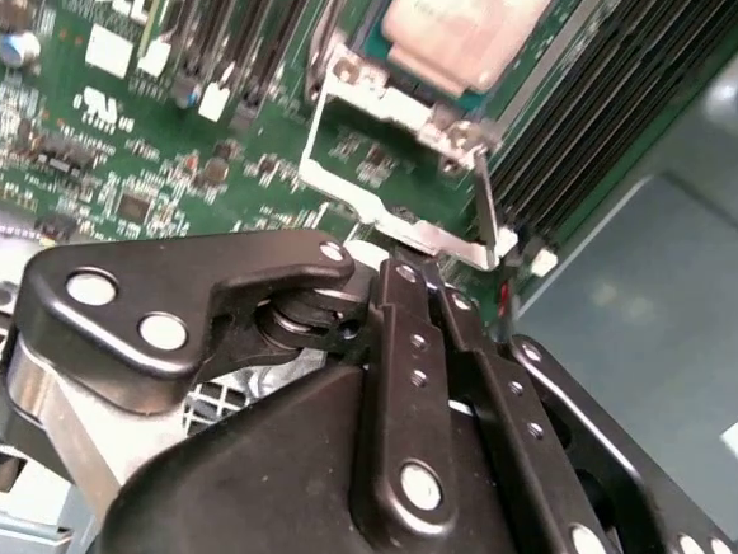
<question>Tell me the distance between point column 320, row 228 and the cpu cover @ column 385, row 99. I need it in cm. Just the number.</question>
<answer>5.9</answer>
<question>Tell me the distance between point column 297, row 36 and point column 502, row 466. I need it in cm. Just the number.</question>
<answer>14.3</answer>
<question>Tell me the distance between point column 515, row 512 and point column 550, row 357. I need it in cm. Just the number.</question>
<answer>5.7</answer>
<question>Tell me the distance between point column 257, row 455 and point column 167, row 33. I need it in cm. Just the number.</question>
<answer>13.5</answer>
